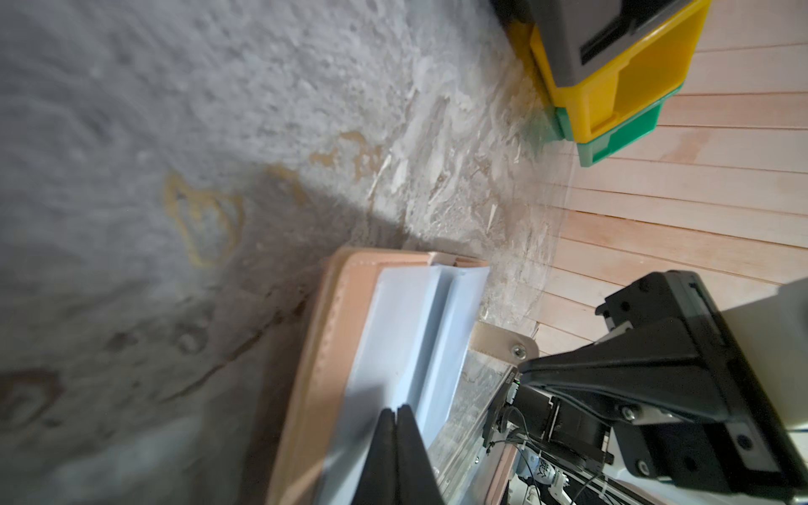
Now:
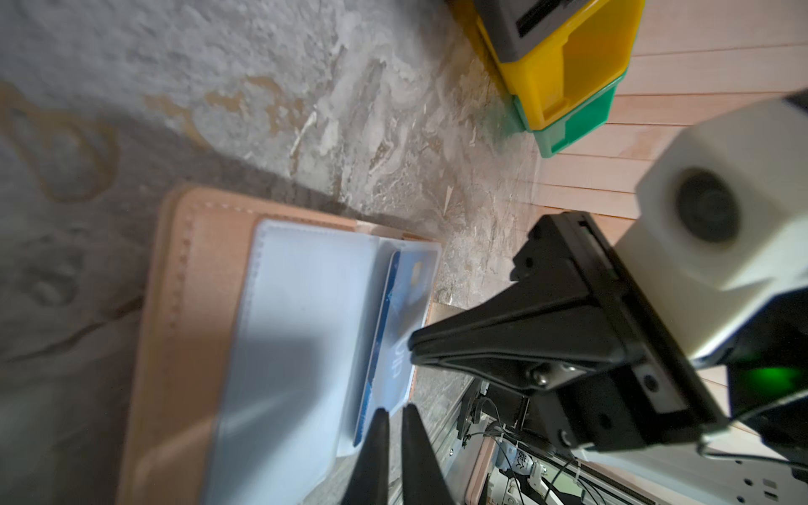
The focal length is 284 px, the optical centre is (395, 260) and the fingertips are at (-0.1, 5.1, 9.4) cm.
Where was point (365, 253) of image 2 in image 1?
[432, 282]
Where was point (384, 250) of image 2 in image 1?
[444, 277]
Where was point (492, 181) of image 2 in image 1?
[531, 193]
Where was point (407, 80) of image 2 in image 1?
[466, 110]
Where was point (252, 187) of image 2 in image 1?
[337, 231]
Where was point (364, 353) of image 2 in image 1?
[421, 373]
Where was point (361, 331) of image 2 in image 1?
[421, 354]
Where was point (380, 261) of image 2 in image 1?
[441, 287]
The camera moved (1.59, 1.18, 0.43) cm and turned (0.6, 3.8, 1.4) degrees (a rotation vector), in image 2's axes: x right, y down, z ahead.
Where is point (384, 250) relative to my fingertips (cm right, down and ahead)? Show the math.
Same point in image 1: (444, 277)
Lens distortion: small
Without the rotation = (444, 277) rotated by (-0.6, -3.8, -1.4) degrees = (425, 279)
Parallax in x = 425 - 384 = 41 px
Pixels from centre = 425 - 395 = 30 px
Depth = (focal length * move right - pixels from centre * move ahead) / parallax = (284 * 1.59 - 30 * 0.43) / 41 = (451.56 - 12.9) / 41 = 438.66 / 41 = 10.7 cm
Right of the camera = (x - centre x) * depth / focal length = (384 - 395) * 10.7 / 284 = -0.4 cm
Down from the camera = (y - centre y) * depth / focal length = (250 - 260) * 10.7 / 284 = -0.4 cm
Offset = (right, down, depth) - fingertips = (-0.4, -0.4, 10.7) - (-0.1, 5.1, 9.4) = (-0.3, -5.5, 1.3) cm
Between the fingers? no
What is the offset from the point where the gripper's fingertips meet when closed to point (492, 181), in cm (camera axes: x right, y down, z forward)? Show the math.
Same point in image 1: (531, 193)
Lens distortion: small
Without the rotation = (531, 193) rotated by (-0.6, -3.8, -1.4) degrees = (507, 195)
Parallax in x = 507 - 492 = 15 px
Pixels from centre = 507 - 395 = 112 px
Depth = (focal length * move right - pixels from centre * move ahead) / parallax = (284 * 1.59 - 112 * 0.43) / 15 = (451.56 - 48.16) / 15 = 403.4 / 15 = 26.9 cm
Right of the camera: about 9.2 cm
Down from the camera: about -7.0 cm
Offset = (right, down, depth) - fingertips = (9.2, -7.0, 26.9) - (-0.1, 5.1, 9.4) = (9.3, -12.1, 17.5) cm
Between the fingers? no
